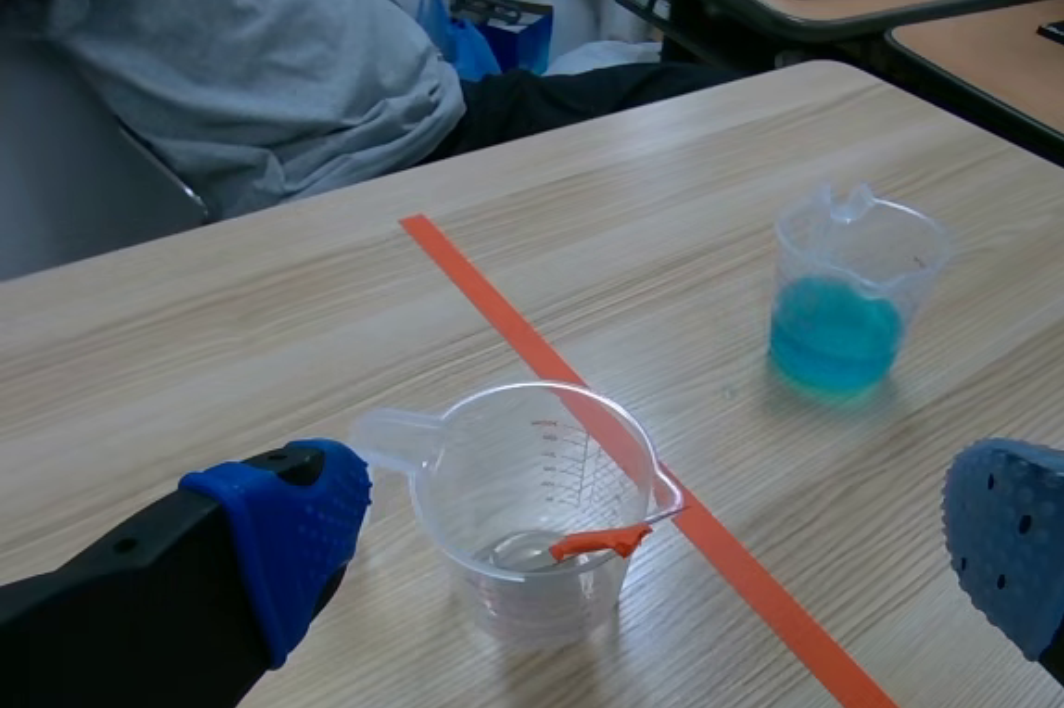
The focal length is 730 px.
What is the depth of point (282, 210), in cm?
52.4
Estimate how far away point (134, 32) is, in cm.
70.8
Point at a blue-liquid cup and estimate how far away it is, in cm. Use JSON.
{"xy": [862, 258], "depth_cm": 44.8}
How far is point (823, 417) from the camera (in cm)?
42.3
